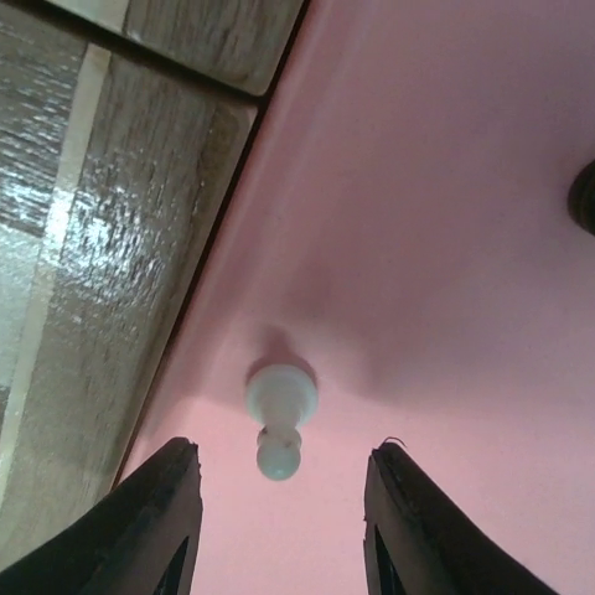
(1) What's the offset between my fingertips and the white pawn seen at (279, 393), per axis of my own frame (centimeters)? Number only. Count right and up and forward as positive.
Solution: -0.2, +1.0, +1.1
